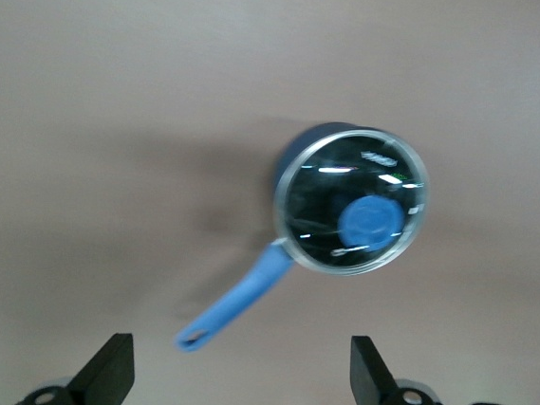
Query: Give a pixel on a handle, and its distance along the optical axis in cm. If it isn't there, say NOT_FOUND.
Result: 235,303, 42.4 cm
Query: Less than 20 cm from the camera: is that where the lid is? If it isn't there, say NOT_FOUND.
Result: No
